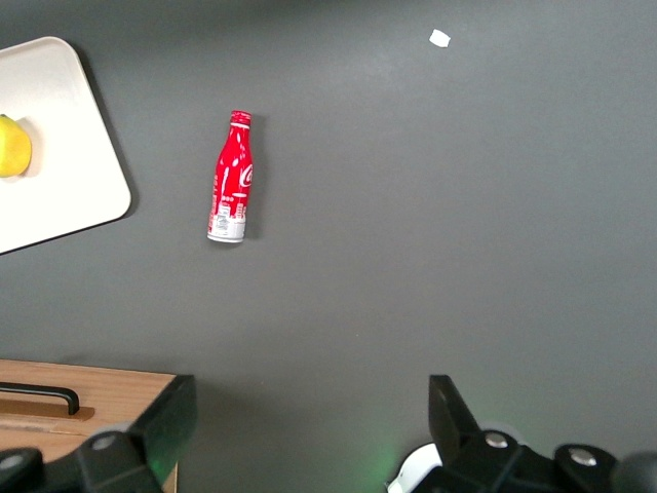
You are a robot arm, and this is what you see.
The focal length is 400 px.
Q1. Give three numbers, x, y, z, in cm: the position of the lemon relative to the camera, with axes x right, y up, z backward.
A1. (-44.2, 15.0, -54.4)

Q2. Identify the bottle and give its position relative to the camera as x, y, z in cm, using the axes x right, y up, z backward.
A2. (-14.1, 10.6, -55.9)

